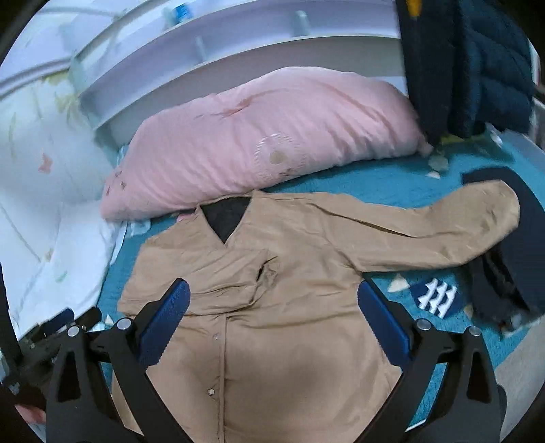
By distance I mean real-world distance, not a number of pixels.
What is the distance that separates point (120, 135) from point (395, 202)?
128.3 cm

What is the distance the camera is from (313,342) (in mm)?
238

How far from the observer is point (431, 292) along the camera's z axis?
244mm

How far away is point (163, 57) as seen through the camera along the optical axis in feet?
2.092

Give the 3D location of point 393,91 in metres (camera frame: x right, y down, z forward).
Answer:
(0.305, -0.331, 0.386)

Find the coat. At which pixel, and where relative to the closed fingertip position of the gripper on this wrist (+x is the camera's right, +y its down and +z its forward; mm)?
[273, 307], offset (0, 85, 159)

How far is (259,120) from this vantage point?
0.430 meters

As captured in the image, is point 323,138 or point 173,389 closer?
point 173,389

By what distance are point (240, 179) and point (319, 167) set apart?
18.3 centimetres

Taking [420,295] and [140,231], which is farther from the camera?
[140,231]

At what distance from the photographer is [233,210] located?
0.468m

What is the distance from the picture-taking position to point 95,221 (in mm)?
495

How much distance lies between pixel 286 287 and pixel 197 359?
0.176 m

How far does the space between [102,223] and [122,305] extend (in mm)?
342

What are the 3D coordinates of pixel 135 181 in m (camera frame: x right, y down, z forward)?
(-0.360, -0.110, 0.464)

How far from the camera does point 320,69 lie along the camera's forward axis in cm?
48.8

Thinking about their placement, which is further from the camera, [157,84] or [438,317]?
[157,84]

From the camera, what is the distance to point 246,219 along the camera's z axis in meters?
0.445
